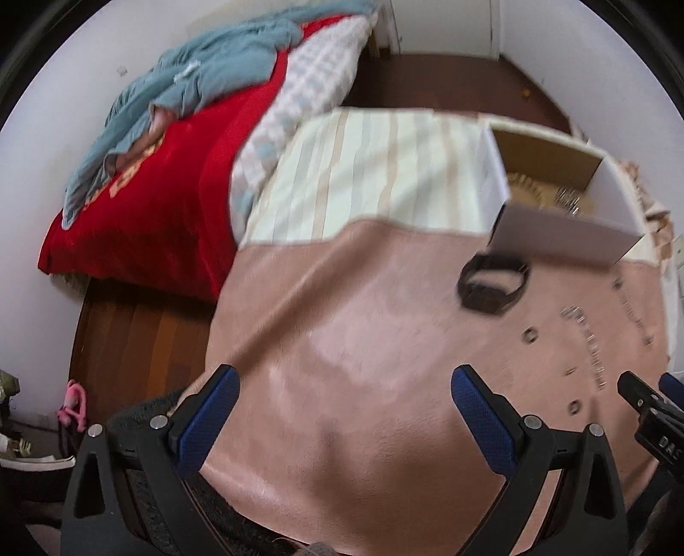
> How far from the camera would you say point (157,240) is? A rough figure will do.
0.39m
> Depth reading at point (151,394)? A rough figure will do.
0.74m
> Estimate the distance from the camera to point (274,72). A rough figure will do.
0.45m
> I want to know how far point (369,200) is from the camera. A rough figure will do.
0.27m
> Which one is deeper in the image, point (472,417) or point (279,441)?
point (279,441)
